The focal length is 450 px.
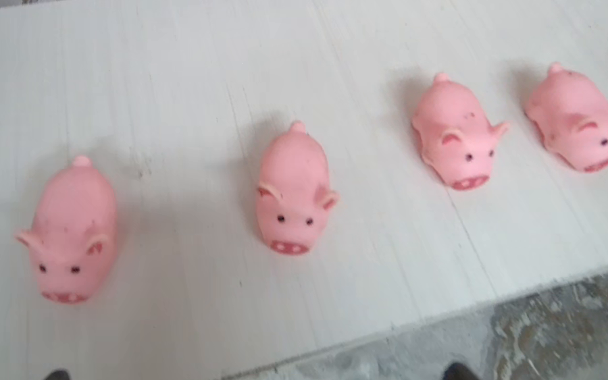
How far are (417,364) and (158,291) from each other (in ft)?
0.466

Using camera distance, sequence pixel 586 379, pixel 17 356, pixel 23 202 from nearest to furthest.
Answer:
pixel 17 356
pixel 23 202
pixel 586 379

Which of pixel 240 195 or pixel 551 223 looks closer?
pixel 240 195

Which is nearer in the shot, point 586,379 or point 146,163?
point 146,163

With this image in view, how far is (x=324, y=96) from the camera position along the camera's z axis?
0.229 metres

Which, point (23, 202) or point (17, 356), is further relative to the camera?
point (23, 202)

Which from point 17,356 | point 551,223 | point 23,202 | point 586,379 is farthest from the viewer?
point 586,379

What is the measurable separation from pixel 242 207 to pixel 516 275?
0.119m

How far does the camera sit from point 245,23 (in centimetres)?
24.1

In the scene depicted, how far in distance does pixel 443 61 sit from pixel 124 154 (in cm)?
17.2

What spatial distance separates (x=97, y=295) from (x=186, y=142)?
7.1cm

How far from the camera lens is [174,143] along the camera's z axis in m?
0.206

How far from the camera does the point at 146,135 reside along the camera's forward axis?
8.06 inches

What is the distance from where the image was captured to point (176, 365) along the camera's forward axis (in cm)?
17.2

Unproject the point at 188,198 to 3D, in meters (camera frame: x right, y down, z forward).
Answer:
(-0.051, 0.003, 0.197)

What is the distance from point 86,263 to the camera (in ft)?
0.521

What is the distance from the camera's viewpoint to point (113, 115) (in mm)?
206

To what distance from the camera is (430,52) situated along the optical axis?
252 millimetres

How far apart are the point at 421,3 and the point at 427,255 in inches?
5.64

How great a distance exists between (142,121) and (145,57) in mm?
37

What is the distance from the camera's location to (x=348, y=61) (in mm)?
240

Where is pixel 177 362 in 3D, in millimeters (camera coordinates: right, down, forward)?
(-48, 59, 172)

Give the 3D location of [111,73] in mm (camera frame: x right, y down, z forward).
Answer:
(-97, -54, 215)
